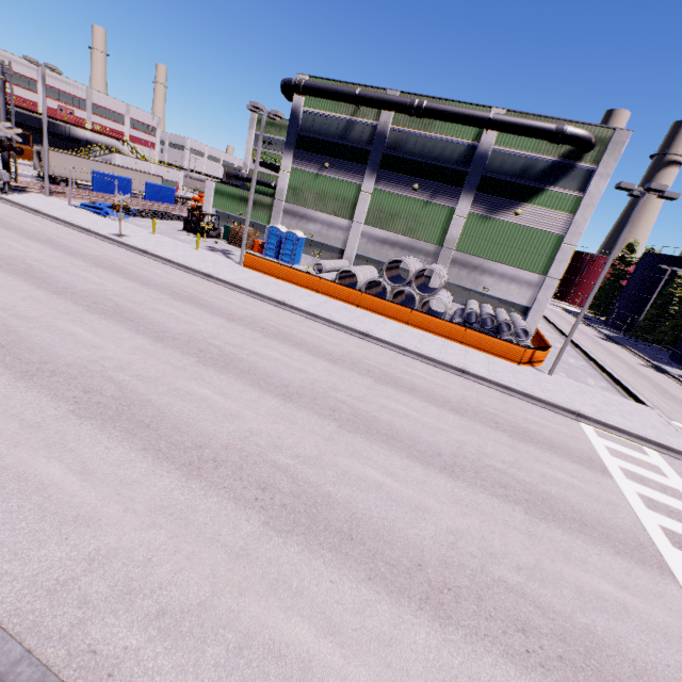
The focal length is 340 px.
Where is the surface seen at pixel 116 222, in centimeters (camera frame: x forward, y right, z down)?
(2739, -1802, -954)

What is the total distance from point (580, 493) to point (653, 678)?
4669mm

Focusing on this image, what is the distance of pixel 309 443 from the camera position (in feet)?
27.9

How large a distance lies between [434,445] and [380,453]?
6.36 ft

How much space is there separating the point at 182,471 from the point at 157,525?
1.23 m

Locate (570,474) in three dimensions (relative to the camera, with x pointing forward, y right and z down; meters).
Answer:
(10.40, 7.00, 4.08)

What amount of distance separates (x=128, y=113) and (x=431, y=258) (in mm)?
80350

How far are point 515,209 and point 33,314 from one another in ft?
93.8

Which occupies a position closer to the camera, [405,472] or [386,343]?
[405,472]

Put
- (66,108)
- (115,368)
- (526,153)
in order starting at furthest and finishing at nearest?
(66,108) > (526,153) > (115,368)

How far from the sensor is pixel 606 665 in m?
5.39

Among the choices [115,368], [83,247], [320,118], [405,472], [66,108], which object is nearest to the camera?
[405,472]

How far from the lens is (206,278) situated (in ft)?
64.6

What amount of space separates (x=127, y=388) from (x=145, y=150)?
92759 mm

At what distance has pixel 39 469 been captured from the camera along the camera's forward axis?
595 centimetres

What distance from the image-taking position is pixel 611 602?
650 cm

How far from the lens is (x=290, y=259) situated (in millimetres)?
30688

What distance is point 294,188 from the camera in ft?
102

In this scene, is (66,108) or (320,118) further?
(66,108)

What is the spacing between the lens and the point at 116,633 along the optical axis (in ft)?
13.7

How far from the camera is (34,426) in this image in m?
6.77

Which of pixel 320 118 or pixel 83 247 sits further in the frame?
pixel 320 118

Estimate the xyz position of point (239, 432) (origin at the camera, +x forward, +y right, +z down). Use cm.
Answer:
(823, -246, 220)
